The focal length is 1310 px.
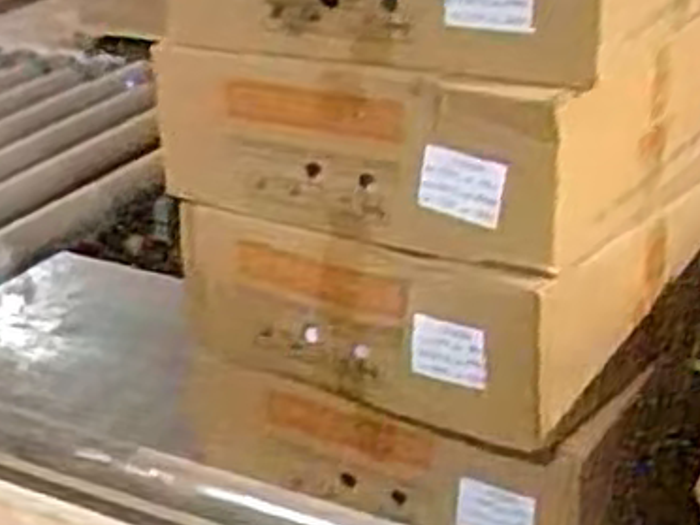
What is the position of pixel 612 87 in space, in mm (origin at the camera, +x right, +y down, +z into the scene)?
(231, -154, 1182)

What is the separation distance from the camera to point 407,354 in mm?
1280

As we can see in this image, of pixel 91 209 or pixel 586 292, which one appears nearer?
pixel 586 292

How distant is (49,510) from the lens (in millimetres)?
522

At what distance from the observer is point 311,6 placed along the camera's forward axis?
125.2 centimetres

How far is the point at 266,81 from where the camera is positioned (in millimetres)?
1272

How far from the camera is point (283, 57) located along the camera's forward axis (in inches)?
49.49

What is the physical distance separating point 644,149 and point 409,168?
0.235m

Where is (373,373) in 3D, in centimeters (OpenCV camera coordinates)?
(2.3, 11.1, 132.0)

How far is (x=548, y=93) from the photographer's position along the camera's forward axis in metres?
1.090

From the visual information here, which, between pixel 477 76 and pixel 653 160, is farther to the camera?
pixel 653 160

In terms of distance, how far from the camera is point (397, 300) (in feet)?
4.149

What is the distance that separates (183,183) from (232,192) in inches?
2.75

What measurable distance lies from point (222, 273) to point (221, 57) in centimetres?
24.4

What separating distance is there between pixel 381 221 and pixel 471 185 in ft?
0.333

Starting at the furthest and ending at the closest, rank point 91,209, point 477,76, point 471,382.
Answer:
point 91,209, point 471,382, point 477,76

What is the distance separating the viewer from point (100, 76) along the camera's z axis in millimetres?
1821

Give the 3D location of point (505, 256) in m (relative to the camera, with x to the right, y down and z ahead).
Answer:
(0.135, -0.005, 1.157)

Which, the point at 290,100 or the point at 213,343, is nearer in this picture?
the point at 290,100

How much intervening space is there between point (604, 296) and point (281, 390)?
0.364m

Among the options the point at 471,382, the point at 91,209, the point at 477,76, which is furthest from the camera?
the point at 91,209

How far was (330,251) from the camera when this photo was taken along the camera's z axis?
50.97 inches
